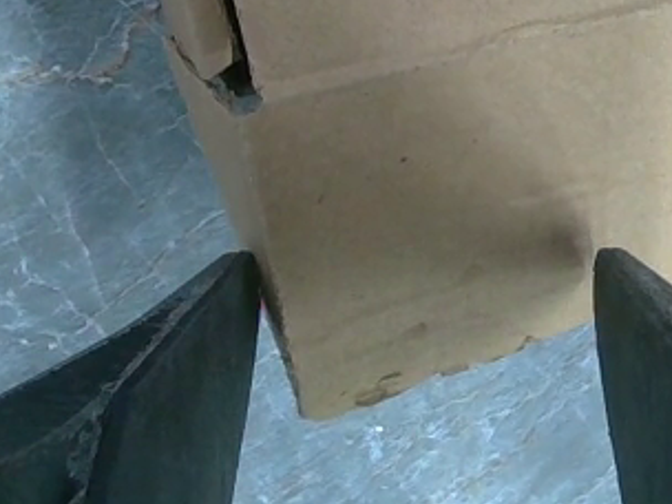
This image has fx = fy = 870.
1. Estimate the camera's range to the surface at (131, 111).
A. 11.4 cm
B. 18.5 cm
B.
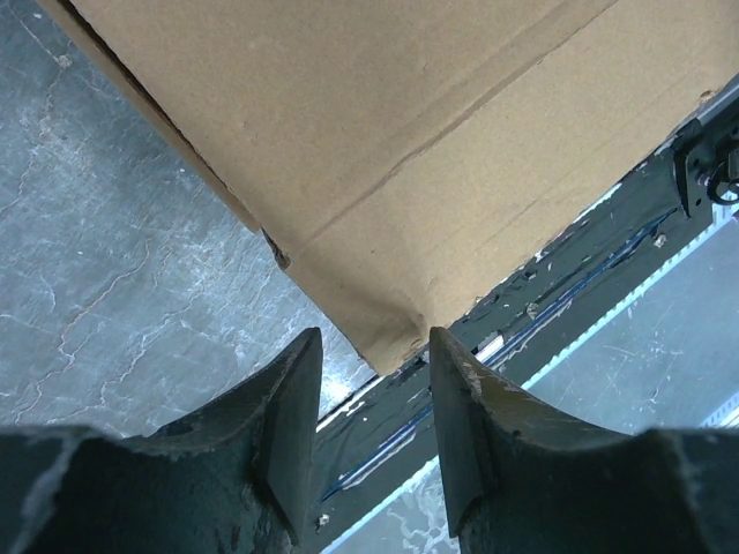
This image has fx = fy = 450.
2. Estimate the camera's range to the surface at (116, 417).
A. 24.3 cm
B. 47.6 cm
A.
